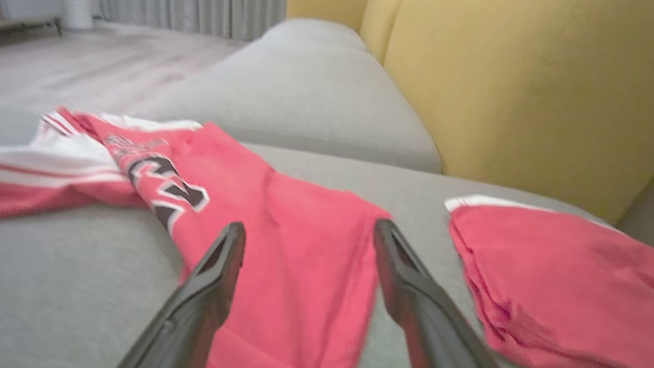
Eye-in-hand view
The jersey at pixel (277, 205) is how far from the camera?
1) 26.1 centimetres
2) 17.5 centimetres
1) 26.1 centimetres
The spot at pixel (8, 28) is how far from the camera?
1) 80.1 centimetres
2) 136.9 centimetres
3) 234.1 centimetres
3) 234.1 centimetres
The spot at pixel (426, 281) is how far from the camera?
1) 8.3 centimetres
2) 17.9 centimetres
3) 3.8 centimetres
1) 8.3 centimetres
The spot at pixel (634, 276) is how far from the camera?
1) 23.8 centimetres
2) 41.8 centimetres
1) 23.8 centimetres
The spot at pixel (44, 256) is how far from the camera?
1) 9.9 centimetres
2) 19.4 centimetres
2) 19.4 centimetres
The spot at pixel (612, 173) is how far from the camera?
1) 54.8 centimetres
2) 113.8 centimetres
1) 54.8 centimetres
